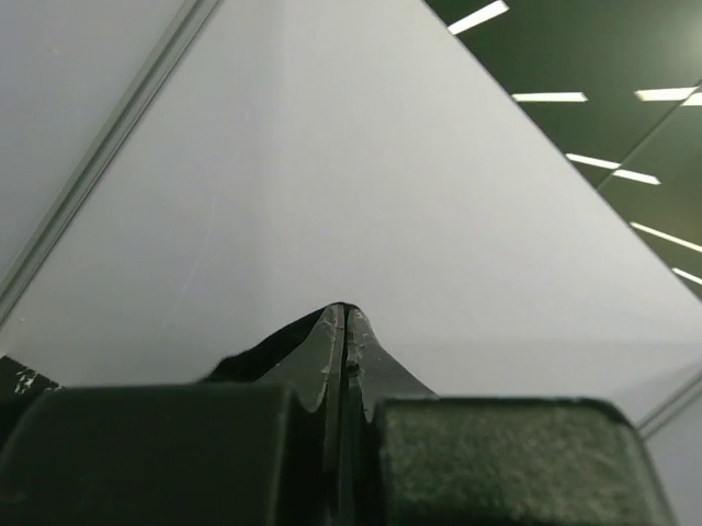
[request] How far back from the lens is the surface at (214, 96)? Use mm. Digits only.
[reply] 652
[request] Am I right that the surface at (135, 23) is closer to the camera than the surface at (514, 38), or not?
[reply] yes
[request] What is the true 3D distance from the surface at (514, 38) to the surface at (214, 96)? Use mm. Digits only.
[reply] 561
